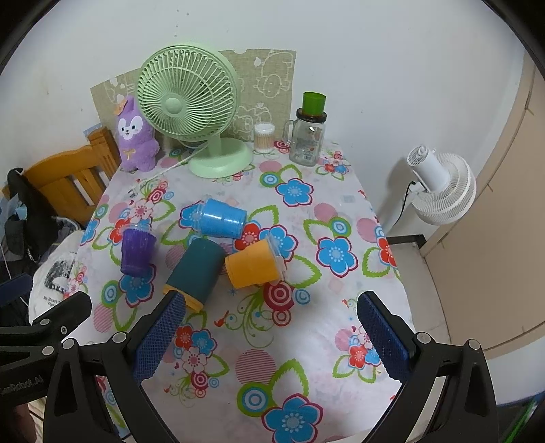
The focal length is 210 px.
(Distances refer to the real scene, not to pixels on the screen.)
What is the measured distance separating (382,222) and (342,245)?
772mm

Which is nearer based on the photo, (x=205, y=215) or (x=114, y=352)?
(x=114, y=352)

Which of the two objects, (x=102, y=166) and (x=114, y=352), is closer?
(x=114, y=352)

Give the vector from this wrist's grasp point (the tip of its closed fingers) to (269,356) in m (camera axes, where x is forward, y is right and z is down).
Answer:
(0.139, -0.003, 0.144)

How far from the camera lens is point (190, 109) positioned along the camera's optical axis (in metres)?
0.30

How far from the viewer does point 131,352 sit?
0.185ft

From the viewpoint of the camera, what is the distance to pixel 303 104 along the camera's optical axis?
0.41 m

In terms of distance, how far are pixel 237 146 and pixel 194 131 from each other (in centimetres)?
19.5

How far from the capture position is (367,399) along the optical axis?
0.22 meters

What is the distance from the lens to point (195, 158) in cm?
50.0

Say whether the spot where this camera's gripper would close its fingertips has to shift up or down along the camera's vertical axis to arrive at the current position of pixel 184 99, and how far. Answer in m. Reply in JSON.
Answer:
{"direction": "up", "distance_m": 0.262}

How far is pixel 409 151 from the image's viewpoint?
64.5cm

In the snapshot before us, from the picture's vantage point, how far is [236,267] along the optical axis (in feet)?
0.98

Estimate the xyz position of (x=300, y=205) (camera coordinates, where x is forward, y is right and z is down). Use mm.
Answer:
(439, 63, -59)

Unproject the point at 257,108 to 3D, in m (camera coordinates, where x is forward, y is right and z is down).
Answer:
(0.514, -0.037, -0.348)

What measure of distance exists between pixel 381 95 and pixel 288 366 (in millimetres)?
722

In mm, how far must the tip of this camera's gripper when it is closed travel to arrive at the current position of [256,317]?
199

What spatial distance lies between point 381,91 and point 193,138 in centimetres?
55.3

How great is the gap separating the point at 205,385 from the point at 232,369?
5.1 centimetres

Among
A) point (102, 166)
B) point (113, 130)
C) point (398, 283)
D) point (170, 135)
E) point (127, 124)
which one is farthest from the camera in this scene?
point (102, 166)

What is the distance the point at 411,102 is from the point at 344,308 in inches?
26.72

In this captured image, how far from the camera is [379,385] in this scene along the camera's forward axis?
232mm

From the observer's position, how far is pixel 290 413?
0.708ft

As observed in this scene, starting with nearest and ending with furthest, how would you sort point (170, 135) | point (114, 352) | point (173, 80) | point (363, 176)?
1. point (114, 352)
2. point (173, 80)
3. point (170, 135)
4. point (363, 176)

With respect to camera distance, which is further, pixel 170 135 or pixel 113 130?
pixel 113 130

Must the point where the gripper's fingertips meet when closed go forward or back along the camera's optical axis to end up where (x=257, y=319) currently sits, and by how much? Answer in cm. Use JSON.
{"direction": "forward", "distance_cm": 17.2}

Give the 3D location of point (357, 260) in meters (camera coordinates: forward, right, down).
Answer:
(0.365, 0.161, 0.052)
